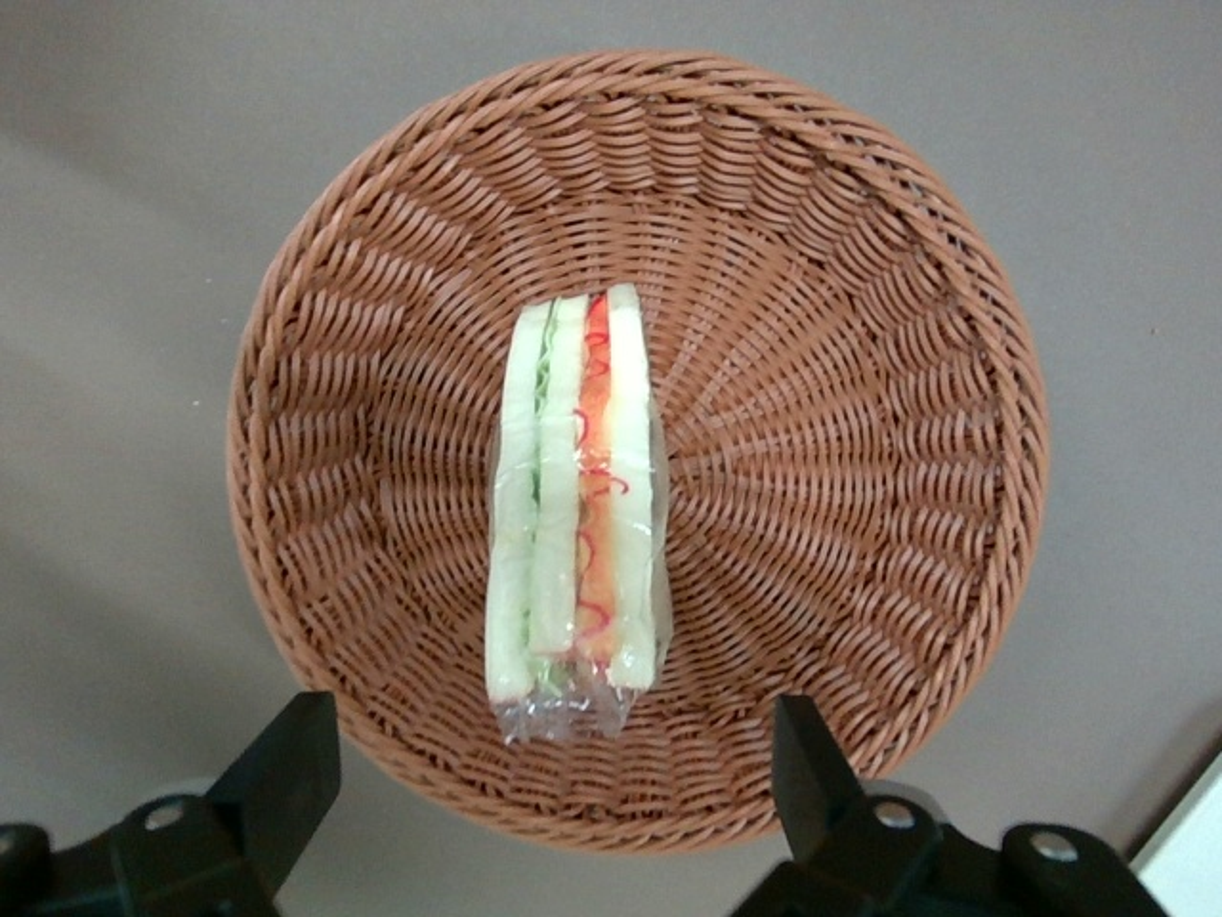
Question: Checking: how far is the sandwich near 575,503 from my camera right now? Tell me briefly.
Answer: The sandwich near 575,503 sits about 22.5cm away.

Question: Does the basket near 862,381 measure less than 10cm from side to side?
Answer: No.

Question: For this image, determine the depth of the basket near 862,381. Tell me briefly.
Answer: 29.5cm, roughly.

